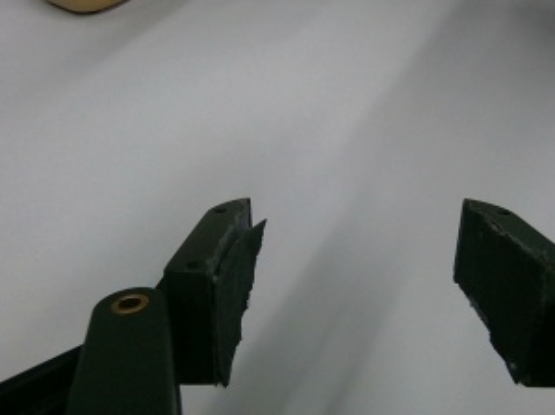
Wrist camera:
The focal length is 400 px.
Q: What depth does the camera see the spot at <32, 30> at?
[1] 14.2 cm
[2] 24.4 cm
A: 2
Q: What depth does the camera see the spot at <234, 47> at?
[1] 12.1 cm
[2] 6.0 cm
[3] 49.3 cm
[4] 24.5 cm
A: 4
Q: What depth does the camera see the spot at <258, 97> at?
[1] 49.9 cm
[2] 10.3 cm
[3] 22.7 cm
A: 3
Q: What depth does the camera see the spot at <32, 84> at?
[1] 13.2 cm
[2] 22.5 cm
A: 2
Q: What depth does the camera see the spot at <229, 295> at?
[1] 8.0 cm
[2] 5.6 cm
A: 1
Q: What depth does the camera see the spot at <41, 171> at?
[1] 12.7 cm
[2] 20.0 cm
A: 2
